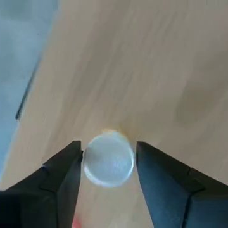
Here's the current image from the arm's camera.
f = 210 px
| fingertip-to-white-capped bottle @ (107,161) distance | 0.6 inches |
